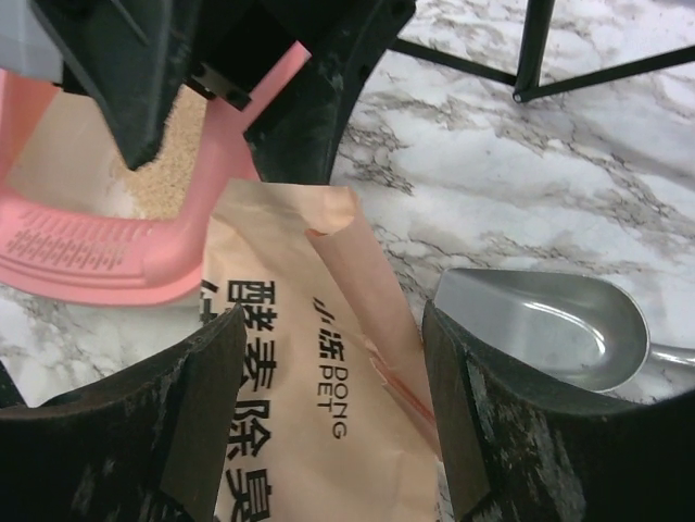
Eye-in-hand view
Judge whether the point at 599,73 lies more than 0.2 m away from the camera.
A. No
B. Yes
B
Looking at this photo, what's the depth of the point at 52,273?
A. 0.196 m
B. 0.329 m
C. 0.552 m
B
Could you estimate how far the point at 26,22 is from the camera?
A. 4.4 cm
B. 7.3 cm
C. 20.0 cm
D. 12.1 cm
C
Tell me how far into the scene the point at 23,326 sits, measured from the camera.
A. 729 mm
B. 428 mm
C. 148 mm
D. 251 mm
B
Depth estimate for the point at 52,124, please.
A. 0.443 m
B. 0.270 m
A
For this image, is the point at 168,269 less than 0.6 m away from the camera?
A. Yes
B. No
A
